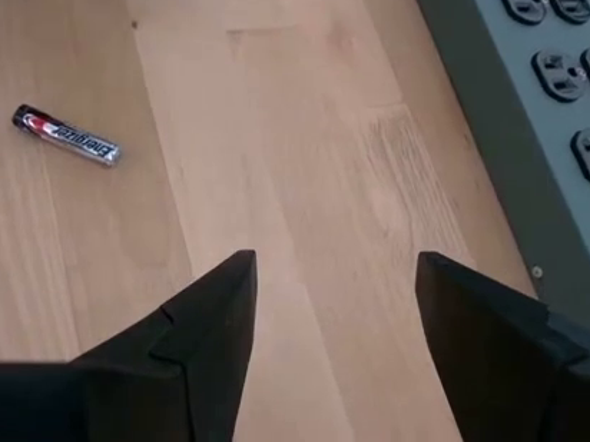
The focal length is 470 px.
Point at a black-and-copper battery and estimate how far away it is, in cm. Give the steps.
Pixel: (37, 122)
Edge pixels: (14, 113), (118, 158)
Span in pixels = sqrt((118 - 14)^2 + (158 - 113)^2) = 113 px
Real span ≈ 4.5 cm
Depth = focal length * real span / span in pixels = 470 * 4.5 / 113 = 18.7 cm
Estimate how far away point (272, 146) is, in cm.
22.8
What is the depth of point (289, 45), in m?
0.26
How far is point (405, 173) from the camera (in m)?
0.25
